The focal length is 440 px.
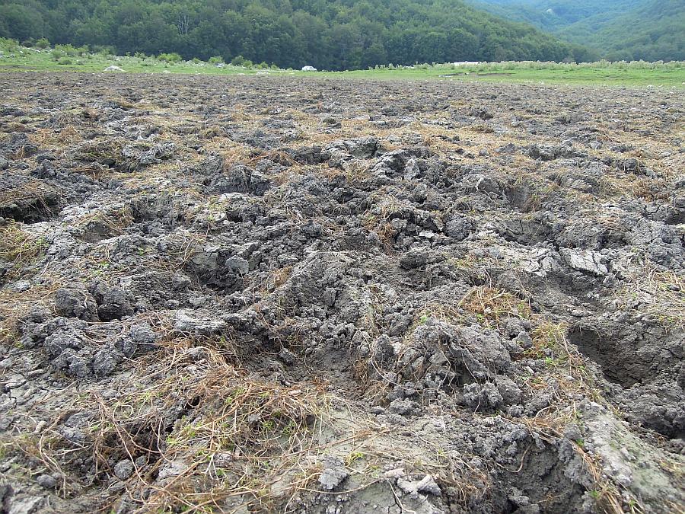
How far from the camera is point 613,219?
518 centimetres

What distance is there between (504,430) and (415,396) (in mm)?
619

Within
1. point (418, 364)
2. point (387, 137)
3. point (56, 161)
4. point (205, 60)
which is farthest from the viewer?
point (205, 60)

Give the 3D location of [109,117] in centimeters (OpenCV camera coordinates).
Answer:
(-511, -306, 959)

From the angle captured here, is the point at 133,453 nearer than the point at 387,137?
Yes

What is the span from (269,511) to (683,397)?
9.29ft

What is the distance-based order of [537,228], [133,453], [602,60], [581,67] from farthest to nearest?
[602,60] → [581,67] → [537,228] → [133,453]

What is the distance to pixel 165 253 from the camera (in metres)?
4.66

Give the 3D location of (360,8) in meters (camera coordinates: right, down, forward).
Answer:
(3.18, -44.08, 77.56)

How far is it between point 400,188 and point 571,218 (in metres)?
2.18

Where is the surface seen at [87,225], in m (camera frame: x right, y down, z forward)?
(-2.94, -0.36, 5.04)

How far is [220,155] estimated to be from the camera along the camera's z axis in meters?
7.38

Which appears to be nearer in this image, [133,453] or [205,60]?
[133,453]

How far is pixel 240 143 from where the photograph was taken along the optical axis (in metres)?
8.15

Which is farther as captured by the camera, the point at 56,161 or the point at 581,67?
the point at 581,67

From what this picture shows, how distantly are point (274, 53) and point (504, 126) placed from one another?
57.0 meters

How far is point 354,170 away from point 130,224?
127 inches

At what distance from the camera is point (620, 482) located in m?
2.27

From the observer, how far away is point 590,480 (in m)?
2.33

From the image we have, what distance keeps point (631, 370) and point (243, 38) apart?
2539 inches

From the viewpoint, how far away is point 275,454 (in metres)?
2.63

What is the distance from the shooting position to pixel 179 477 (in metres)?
2.37

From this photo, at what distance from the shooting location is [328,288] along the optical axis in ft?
13.4
